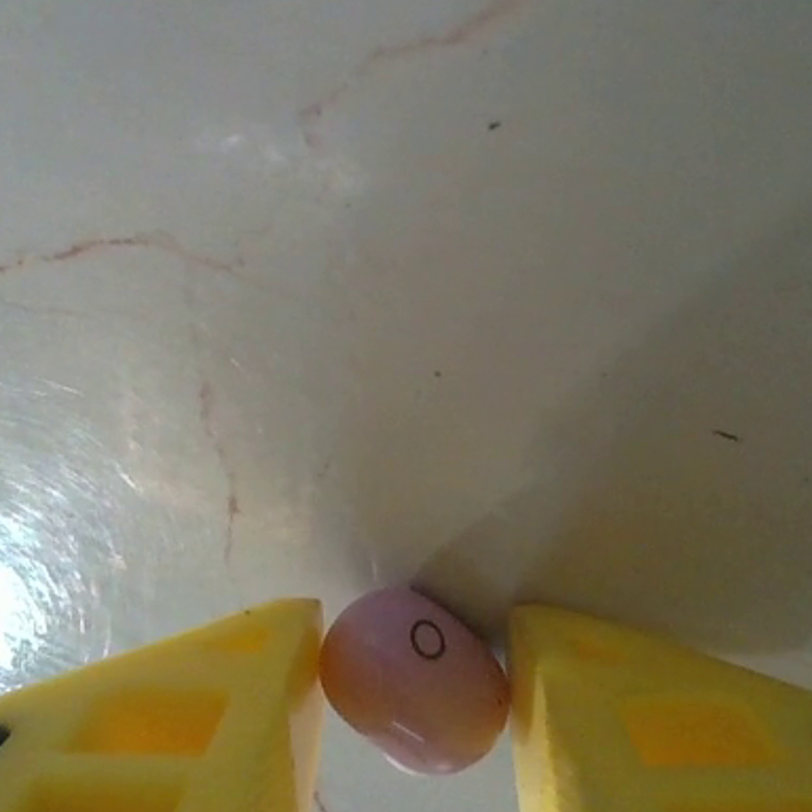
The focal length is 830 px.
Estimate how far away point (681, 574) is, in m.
0.076
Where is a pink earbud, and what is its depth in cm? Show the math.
Pixel: (413, 681)
Endpoints: (338, 616), (492, 745)
Size in pixels = √((492 - 338)² + (745 - 616)²) = 201 px
Physical size ≈ 2.2 cm
Distance = focal length × physical size / size in pixels = 830 × 2.2 / 201 = 9.1 cm
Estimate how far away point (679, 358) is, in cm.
6.3
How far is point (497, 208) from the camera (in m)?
0.060
